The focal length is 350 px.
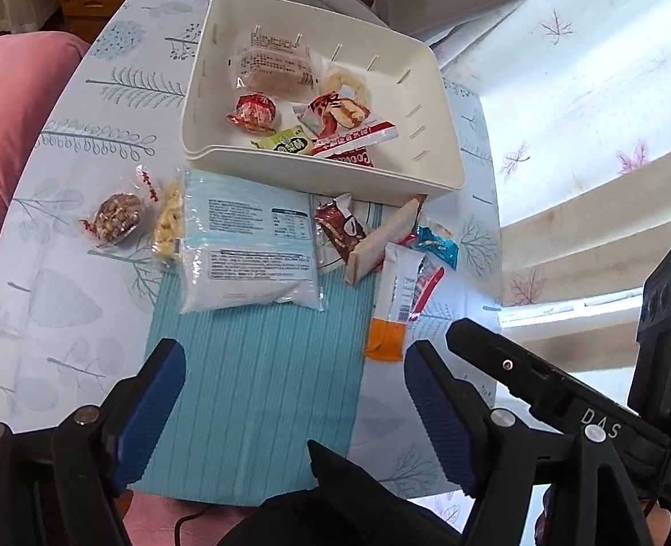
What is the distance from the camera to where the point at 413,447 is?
39.2 centimetres

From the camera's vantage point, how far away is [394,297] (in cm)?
37.6

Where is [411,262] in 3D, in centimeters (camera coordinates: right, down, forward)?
(8.5, -1.2, 38.9)

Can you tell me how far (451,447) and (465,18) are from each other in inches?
25.38

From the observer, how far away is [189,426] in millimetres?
301

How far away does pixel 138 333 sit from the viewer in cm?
29.9

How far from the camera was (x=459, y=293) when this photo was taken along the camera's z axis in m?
0.460

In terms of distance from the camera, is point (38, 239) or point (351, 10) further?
point (351, 10)

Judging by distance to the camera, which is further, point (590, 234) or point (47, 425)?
point (590, 234)

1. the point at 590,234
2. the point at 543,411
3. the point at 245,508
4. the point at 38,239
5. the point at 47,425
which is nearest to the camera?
the point at 543,411

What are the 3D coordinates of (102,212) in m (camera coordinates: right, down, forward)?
(-0.223, -0.057, 0.284)

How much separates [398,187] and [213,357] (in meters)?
0.262

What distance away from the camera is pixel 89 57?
0.316 meters

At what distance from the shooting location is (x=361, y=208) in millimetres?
422

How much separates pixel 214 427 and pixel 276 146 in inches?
12.04

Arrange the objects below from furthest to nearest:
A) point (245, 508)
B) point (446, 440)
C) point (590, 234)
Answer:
point (590, 234) > point (245, 508) > point (446, 440)

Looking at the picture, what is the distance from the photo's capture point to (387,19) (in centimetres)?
74.4

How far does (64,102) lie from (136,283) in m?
0.255

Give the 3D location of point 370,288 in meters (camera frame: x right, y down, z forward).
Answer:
(0.041, 0.018, 0.405)

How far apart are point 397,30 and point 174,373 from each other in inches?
32.85

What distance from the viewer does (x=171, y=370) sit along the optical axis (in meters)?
0.102

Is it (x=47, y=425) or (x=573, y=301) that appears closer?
(x=47, y=425)

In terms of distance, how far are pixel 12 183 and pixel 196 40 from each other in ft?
1.273
